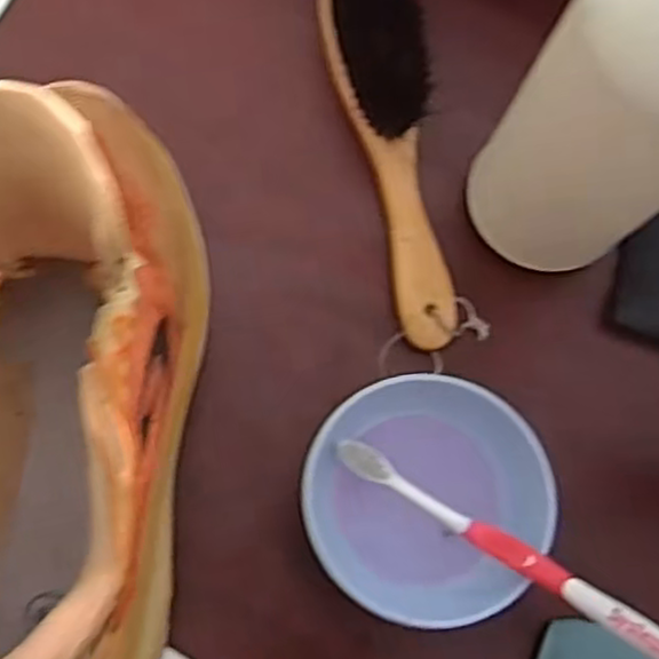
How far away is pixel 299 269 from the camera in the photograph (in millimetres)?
467

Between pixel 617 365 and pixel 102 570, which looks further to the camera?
pixel 617 365

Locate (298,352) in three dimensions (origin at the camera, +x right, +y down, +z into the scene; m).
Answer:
(-0.018, 0.013, 0.454)

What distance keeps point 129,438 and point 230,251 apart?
16.2 centimetres

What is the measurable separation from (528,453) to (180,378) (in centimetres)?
16.9

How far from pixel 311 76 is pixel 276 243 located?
9.7 centimetres

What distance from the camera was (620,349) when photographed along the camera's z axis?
0.470m

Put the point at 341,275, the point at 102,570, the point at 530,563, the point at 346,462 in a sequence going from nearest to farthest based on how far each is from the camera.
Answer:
the point at 102,570
the point at 530,563
the point at 346,462
the point at 341,275

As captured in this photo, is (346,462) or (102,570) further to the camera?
(346,462)

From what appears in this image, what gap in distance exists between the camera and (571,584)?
36.3 centimetres

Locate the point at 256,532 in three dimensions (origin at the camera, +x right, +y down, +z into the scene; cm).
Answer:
(-3.8, 10.5, 42.3)

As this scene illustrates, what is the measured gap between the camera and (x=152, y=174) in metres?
0.407

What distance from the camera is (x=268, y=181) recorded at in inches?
18.68

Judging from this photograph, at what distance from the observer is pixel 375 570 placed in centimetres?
38.8

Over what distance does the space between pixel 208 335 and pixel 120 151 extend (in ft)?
0.348

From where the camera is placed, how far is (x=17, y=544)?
370 mm

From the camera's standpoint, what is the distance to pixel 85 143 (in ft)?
0.895

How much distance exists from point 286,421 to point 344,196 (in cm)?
13.3

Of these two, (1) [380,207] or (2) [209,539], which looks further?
(1) [380,207]

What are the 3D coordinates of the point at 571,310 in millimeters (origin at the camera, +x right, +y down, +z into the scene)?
(133, -10, 474)

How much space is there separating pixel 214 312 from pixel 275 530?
0.123 m

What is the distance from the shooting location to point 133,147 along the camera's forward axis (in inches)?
15.90

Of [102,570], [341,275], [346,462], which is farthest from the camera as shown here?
[341,275]
